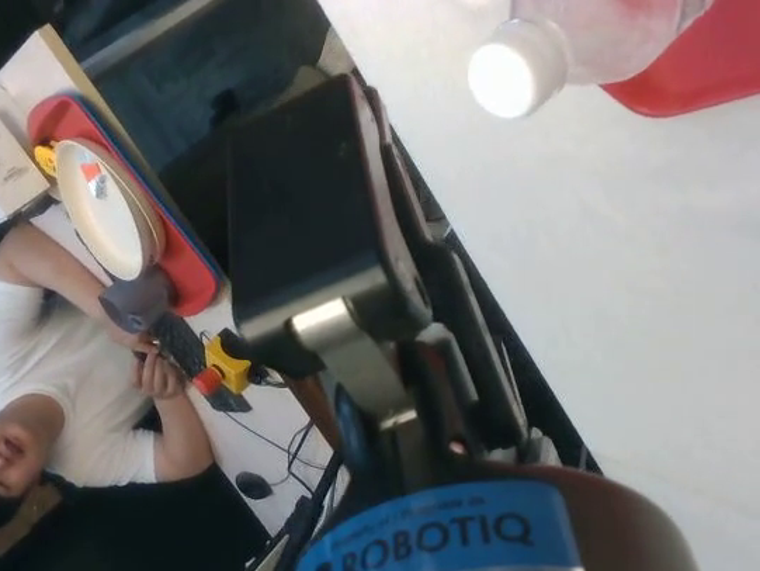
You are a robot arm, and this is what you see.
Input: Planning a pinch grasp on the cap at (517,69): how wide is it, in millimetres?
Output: 38 millimetres
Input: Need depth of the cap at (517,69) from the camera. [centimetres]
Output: 31.7 centimetres
